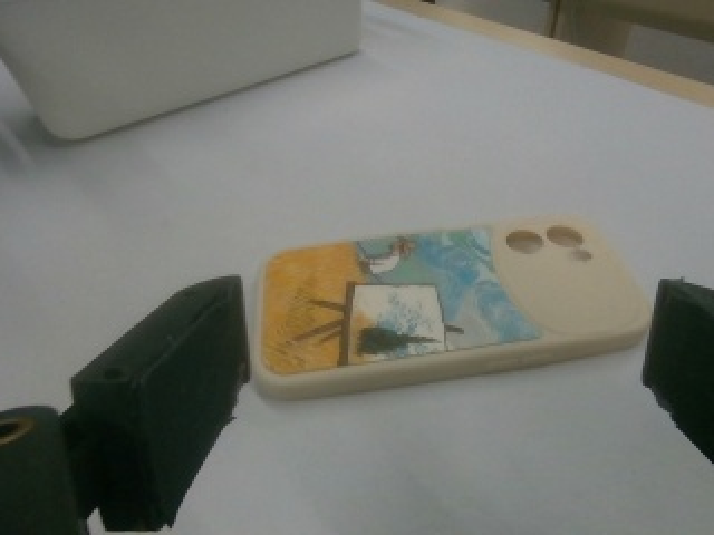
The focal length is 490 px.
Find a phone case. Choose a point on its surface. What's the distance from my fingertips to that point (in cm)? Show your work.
Where the fingertips would meet: at (439, 295), depth ≈ 11.2 cm
Phone case: at (400, 308), depth ≈ 20.9 cm
Ahead = object depth − fingertip depth = 20.9 − 11.2 = 9.7 cm
Right of the fingertips ≈ -0.9 cm
Down from the fingertips ≈ 1.2 cm
Total distance = √(ahead² + right² + down²) = √(9.7² + (-0.9)² + 1.2²) = 9.8 cm
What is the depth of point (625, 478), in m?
0.167
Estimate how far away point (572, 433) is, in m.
0.180
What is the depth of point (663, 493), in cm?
16.4
